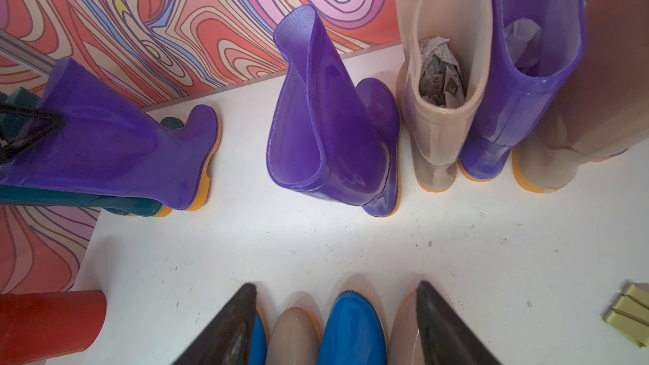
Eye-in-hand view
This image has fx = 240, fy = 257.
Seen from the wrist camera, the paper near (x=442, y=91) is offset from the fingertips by 0.10 metres right.
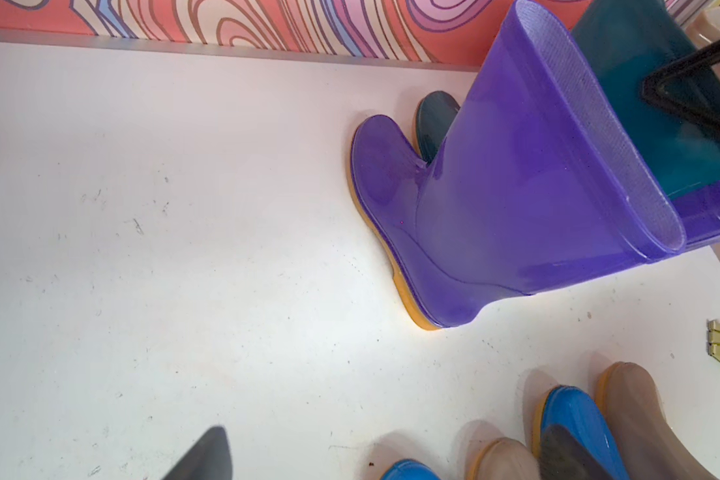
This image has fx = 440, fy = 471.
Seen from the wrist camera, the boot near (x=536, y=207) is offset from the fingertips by 0.10 metres right.
